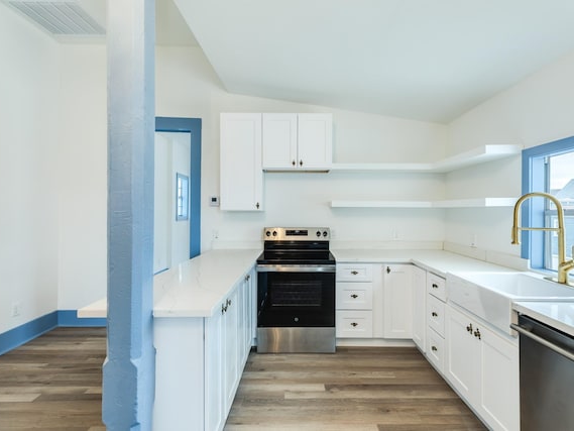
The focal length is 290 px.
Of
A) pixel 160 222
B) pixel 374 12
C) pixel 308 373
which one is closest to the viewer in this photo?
pixel 374 12

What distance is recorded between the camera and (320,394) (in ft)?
6.90

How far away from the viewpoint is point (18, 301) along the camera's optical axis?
2906 millimetres

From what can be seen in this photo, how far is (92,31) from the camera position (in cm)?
305

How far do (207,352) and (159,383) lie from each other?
267 mm

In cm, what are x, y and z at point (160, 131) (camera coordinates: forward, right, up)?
(342, -144, 96)

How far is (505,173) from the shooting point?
2307mm

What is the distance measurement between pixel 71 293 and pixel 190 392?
2.77 meters

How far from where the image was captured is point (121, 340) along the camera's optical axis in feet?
4.22

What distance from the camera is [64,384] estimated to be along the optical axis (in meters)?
2.30

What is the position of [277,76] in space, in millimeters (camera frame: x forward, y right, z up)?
(2776, -80, 1322)

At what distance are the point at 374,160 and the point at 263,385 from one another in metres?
2.52

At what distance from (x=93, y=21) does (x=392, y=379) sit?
13.7ft

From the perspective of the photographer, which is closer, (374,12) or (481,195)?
(374,12)

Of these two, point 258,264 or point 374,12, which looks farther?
point 258,264

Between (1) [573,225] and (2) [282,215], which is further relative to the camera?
(2) [282,215]

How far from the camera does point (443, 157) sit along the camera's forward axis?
10.8 feet

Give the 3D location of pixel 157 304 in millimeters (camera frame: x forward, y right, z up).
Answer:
(1441, -621, -429)

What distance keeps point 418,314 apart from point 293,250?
53.5 inches

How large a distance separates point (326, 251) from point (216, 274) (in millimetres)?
1425

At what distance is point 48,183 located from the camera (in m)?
3.25

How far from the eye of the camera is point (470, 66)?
2.06m

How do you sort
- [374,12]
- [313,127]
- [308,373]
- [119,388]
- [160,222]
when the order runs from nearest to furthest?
[119,388] → [374,12] → [308,373] → [313,127] → [160,222]
